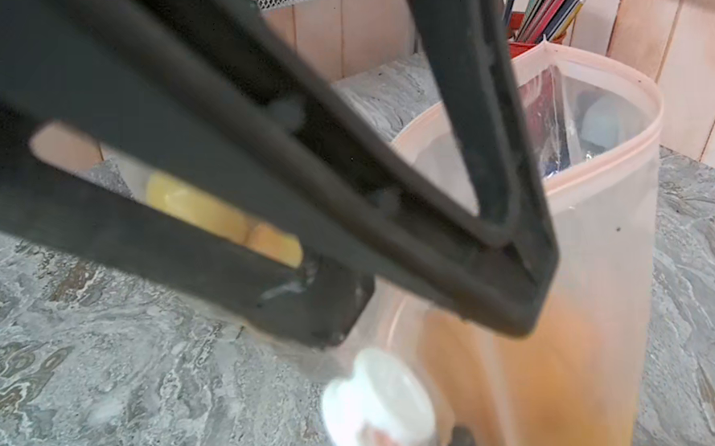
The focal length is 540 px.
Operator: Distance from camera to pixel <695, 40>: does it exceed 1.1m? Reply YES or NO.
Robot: NO
